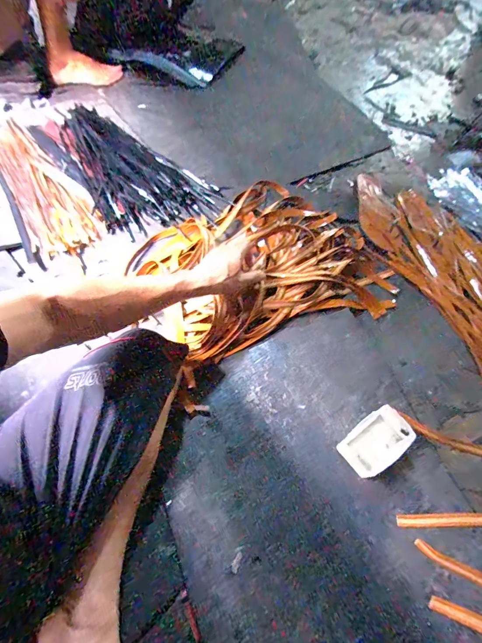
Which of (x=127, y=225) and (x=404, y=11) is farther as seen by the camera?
(x=404, y=11)

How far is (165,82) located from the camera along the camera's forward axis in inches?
44.54

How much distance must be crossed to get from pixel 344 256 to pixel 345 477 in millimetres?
437

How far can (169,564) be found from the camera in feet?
1.57

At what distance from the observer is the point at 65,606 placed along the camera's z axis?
1.372ft

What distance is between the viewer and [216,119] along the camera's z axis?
1206 mm

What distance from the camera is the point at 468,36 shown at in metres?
1.35

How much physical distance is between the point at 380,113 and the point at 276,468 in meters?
1.13

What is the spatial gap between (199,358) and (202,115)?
0.99 meters

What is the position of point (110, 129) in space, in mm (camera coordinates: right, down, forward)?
(-363, -534, 952)

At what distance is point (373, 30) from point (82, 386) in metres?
1.73

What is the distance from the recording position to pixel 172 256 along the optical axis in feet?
2.36

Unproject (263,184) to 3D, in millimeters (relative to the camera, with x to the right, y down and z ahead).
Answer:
(53, -323, 809)

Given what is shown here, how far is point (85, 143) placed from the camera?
3.134 ft

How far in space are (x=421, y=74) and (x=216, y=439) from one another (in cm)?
147.6

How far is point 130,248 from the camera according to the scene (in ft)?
2.49

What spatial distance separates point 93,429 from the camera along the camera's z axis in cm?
48.5

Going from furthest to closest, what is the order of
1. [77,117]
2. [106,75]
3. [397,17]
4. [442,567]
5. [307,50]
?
[397,17], [307,50], [106,75], [77,117], [442,567]

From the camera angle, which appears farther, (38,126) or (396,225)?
(38,126)

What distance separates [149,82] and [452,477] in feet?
4.44

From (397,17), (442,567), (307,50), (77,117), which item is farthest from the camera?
(397,17)

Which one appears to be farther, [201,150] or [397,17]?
[397,17]

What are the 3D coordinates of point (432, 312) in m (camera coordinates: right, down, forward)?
(0.415, -0.020, 0.742)
